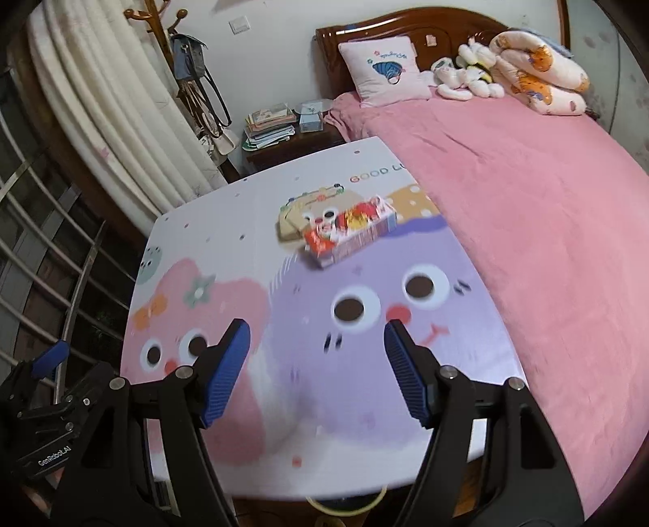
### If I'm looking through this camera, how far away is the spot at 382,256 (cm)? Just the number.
38.7

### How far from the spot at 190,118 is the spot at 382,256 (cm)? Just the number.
106.8

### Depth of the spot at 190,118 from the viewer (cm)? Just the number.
90.8

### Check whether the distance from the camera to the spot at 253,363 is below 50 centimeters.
Yes.

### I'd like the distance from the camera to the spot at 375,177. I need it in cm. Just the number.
50.7

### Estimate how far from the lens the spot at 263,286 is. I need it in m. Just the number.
0.413

